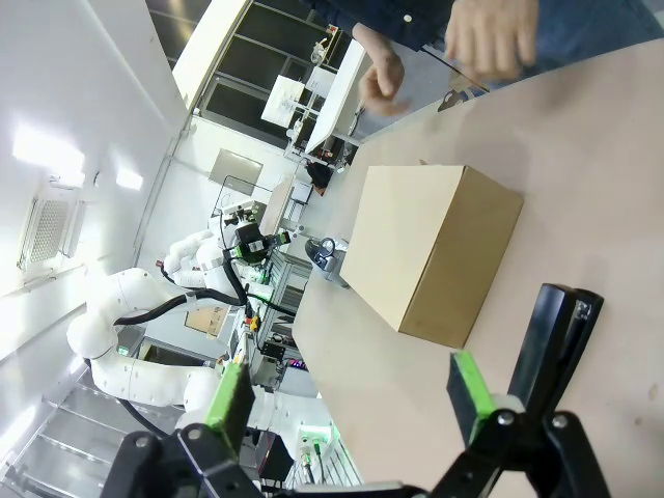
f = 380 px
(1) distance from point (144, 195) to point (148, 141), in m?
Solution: 0.99 m
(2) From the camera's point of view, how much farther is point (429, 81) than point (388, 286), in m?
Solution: 2.51 m
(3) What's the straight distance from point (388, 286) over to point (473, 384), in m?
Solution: 0.31 m
